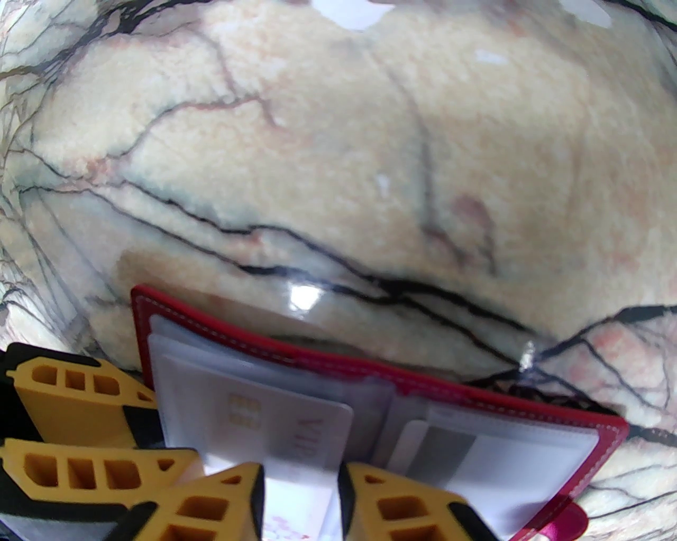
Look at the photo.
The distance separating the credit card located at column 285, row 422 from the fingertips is 13 mm.
